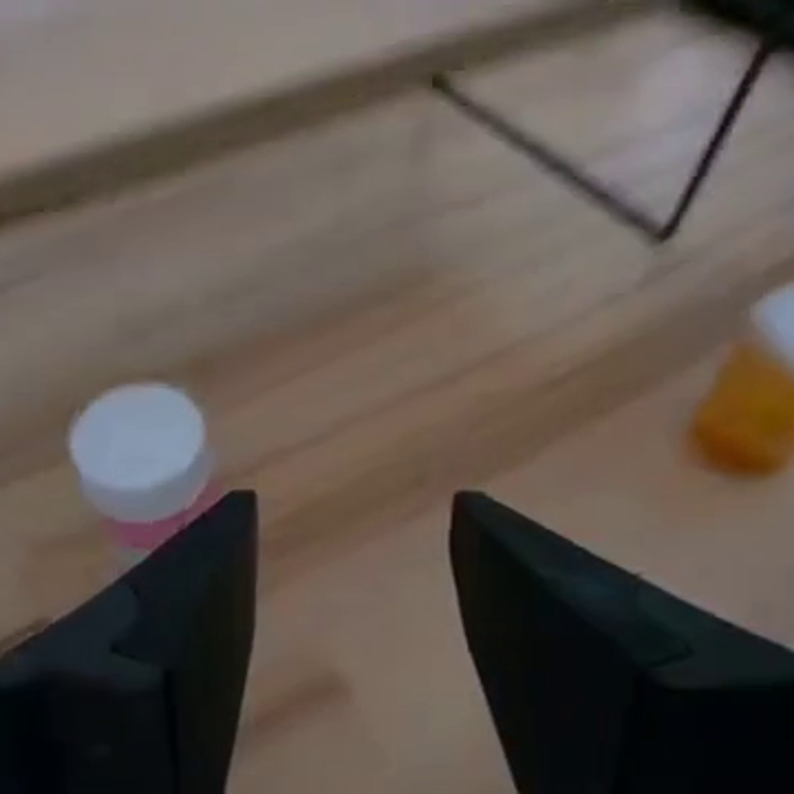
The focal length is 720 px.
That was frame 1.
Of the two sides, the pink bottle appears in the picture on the left.
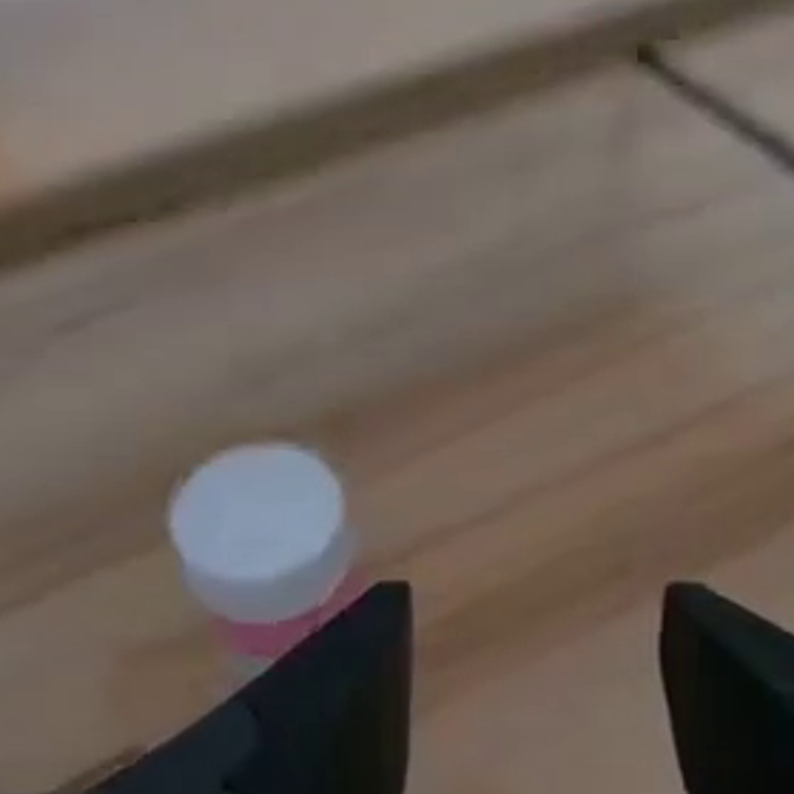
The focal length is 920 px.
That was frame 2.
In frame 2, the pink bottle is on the left.
